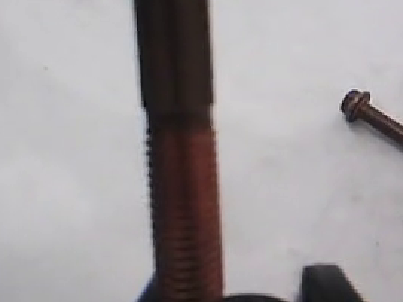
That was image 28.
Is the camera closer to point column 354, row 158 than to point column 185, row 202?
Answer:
no
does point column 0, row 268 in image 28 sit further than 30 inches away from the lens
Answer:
no
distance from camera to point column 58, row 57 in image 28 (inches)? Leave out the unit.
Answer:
18.8
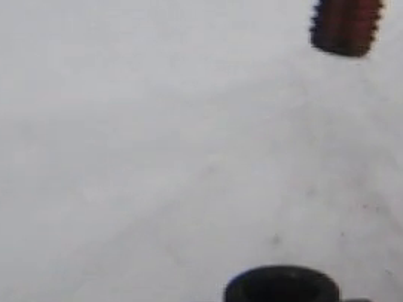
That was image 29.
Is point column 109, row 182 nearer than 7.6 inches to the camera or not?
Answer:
no
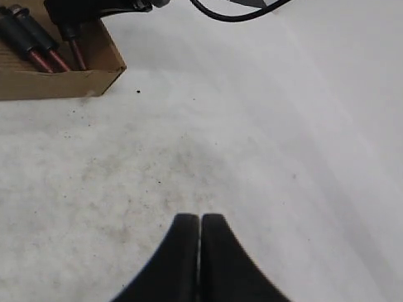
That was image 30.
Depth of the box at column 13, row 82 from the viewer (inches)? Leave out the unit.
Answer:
11.3
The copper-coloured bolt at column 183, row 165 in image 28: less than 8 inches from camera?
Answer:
yes
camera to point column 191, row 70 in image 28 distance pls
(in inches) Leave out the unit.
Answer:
3.7
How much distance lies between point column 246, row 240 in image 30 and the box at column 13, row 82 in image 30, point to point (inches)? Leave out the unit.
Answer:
9.6
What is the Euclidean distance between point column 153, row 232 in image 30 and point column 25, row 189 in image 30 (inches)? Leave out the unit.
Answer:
4.0
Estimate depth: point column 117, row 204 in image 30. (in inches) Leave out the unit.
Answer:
12.5
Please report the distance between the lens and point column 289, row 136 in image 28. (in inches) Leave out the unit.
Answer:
16.4
